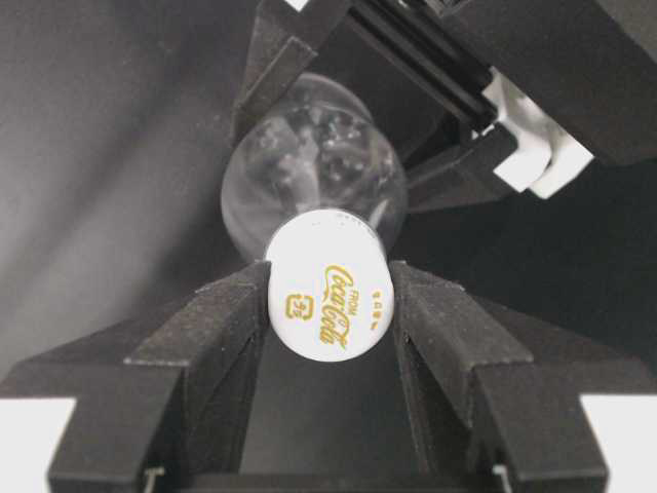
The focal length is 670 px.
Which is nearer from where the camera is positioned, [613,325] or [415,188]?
[415,188]

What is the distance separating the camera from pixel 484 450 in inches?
3.88

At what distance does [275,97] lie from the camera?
0.827 ft

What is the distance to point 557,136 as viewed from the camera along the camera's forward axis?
250 millimetres

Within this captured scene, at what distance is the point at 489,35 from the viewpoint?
14.5 centimetres

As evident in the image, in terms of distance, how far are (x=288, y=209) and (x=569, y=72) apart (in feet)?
0.31

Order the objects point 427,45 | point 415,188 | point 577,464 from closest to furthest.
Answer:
point 577,464 → point 427,45 → point 415,188

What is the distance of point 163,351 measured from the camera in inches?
3.69

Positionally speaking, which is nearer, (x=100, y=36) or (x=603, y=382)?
(x=603, y=382)

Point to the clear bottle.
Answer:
(309, 165)

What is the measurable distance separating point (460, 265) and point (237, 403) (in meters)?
0.27

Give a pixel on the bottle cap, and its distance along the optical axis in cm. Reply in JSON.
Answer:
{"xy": [331, 285], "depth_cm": 15.5}

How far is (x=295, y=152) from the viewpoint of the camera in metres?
0.21

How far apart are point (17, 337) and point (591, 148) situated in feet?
1.08

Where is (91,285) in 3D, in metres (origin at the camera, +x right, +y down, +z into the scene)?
(-0.128, 0.016, 0.367)

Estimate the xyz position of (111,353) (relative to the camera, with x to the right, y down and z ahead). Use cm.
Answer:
(-2.9, 1.3, 9.1)

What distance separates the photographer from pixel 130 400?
0.08 m

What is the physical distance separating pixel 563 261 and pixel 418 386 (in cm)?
27.1

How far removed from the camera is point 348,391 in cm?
40.1

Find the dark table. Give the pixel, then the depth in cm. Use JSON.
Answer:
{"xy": [93, 154], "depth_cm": 34.2}
